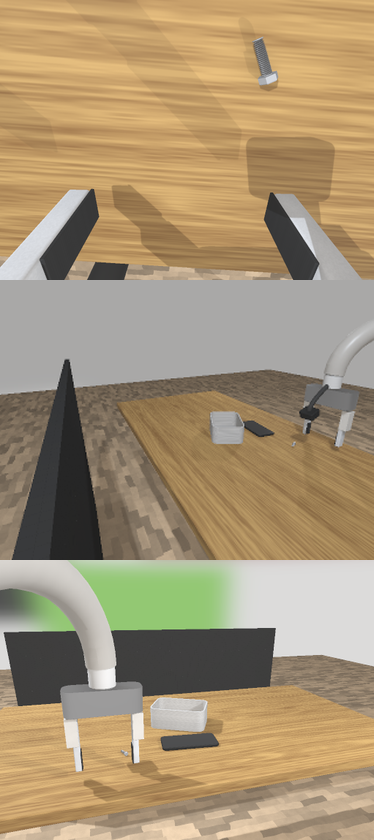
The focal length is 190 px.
Question: How far are the bolt at pixel 264,63 and the point at 234,105 from each other? Round it.
Answer: 3 cm

Question: Along the viewing direction, how far away is the bolt at pixel 264,63?
a. 10 cm
b. 5 cm
Answer: a

Question: Where along the depth axis is the point at 363,128, counting from the camera?
a. 4 cm
b. 2 cm
c. 7 cm
d. 12 cm
Answer: d

Question: how far between the point at 350,32 and the point at 230,264
a. 7 cm
b. 12 cm
c. 19 cm
Answer: c

Question: Measure the straight-line distance from the point at 363,128 to the point at 232,47.
a. 19 cm
b. 10 cm
Answer: b

